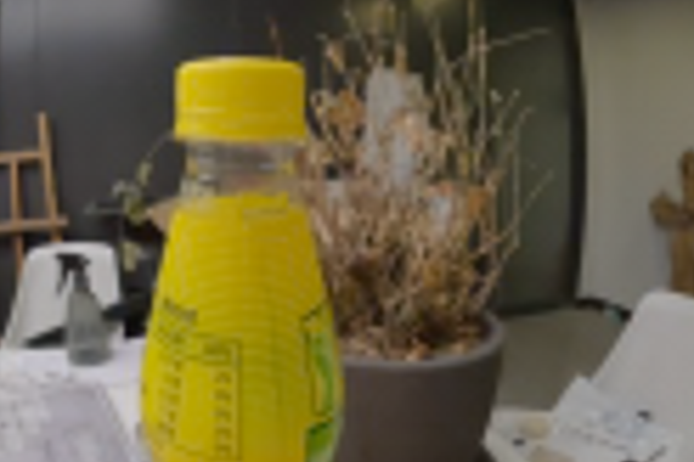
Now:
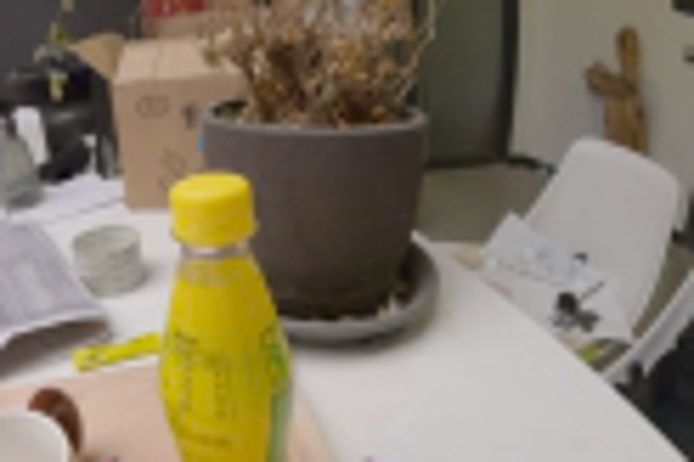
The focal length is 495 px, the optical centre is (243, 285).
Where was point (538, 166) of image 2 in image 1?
[605, 307]
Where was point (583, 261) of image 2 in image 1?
[646, 419]
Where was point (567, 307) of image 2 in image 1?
out of view
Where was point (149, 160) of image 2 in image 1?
hidden
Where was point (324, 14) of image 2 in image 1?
[406, 215]
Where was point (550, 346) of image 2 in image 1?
out of view
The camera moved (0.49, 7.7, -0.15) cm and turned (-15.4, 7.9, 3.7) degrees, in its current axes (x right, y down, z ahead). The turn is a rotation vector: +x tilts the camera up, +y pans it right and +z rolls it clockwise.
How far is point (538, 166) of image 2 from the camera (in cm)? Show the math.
Same point in image 1: (605, 307)
Lens distortion: too large to triangulate
Estimated depth ~ 338.6 cm
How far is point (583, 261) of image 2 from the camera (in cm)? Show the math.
Same point in image 1: (646, 419)
Lens distortion: too large to triangulate
Estimated depth ~ 105.3 cm
